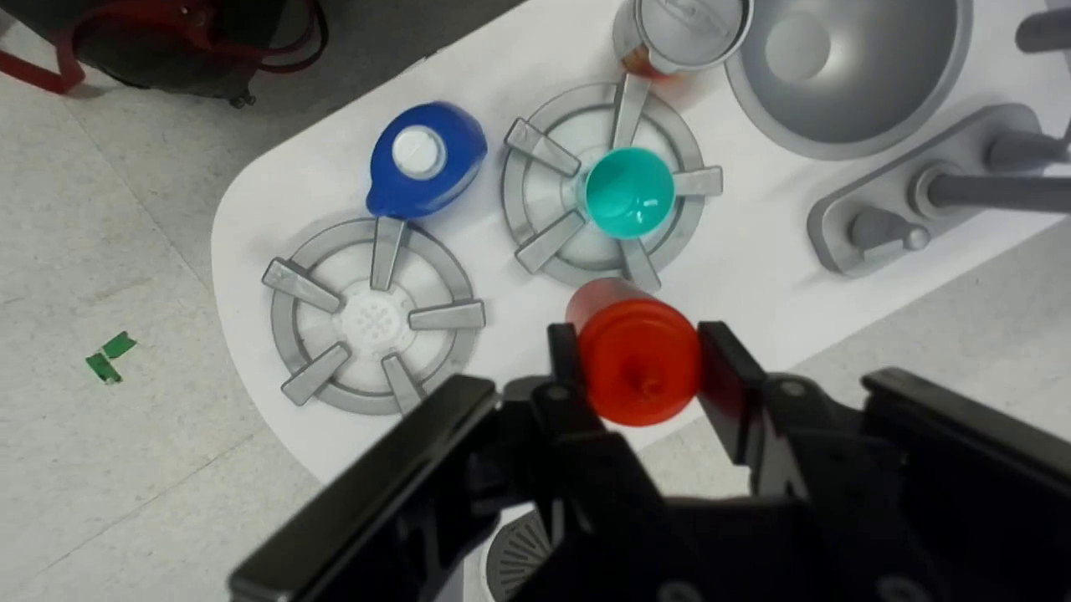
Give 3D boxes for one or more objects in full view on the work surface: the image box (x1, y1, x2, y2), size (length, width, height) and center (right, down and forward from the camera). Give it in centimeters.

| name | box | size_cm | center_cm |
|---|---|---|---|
| blue bottle | [366, 102, 488, 220] | [6.3, 4.8, 12.7] | [-5.5, -7.2, 33.1] |

